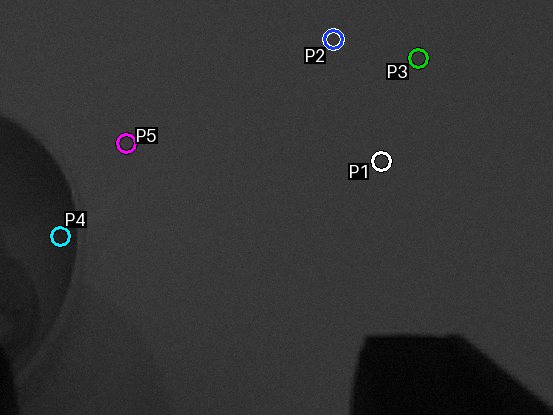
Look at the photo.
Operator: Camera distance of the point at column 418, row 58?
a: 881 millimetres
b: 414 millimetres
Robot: b
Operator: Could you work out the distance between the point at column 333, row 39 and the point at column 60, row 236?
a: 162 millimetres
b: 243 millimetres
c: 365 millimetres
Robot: a
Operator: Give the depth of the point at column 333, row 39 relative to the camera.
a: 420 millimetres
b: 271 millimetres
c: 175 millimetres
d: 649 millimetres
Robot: a
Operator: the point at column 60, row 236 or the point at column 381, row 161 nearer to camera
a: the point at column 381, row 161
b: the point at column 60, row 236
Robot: b
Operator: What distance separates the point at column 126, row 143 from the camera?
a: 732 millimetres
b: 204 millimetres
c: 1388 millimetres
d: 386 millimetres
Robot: d
